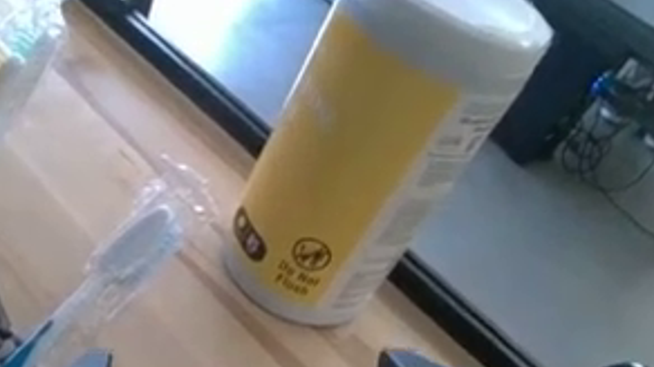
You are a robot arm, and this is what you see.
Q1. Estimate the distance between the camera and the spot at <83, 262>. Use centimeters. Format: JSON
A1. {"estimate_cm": 41.6}

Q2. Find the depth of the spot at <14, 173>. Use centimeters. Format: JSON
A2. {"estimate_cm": 44.9}

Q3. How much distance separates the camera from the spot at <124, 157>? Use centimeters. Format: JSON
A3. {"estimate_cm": 51.4}

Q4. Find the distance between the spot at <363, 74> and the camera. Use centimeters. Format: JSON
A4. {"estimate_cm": 37.9}

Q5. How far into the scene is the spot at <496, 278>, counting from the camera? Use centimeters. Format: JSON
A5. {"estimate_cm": 225.6}

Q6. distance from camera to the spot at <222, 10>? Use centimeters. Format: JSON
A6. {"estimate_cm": 280.1}

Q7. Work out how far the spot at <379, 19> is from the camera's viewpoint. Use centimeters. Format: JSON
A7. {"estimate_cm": 36.8}

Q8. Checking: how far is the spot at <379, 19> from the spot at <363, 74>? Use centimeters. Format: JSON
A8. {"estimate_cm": 2.8}

